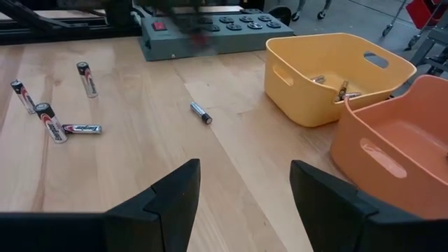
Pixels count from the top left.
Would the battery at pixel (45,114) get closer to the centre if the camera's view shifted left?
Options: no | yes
yes
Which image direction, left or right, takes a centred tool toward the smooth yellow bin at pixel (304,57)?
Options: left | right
right
